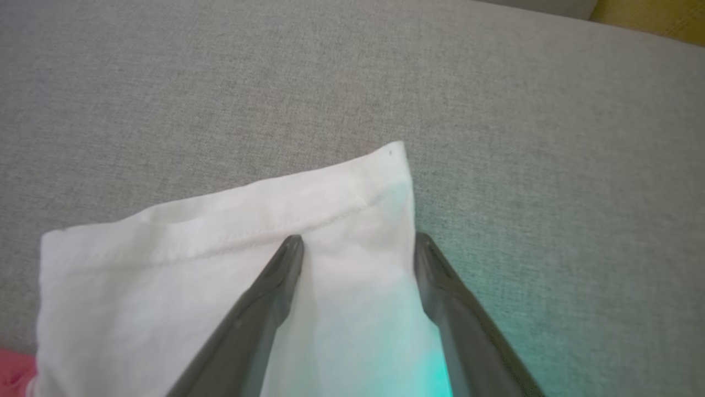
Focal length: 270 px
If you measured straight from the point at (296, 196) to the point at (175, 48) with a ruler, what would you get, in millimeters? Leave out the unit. 113
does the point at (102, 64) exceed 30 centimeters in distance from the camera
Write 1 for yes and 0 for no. 0
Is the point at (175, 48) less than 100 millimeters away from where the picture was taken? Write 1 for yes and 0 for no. 0
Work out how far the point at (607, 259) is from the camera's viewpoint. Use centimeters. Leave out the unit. 10.6
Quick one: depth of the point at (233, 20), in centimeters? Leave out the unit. 14.8
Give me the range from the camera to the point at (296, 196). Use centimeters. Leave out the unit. 11.2
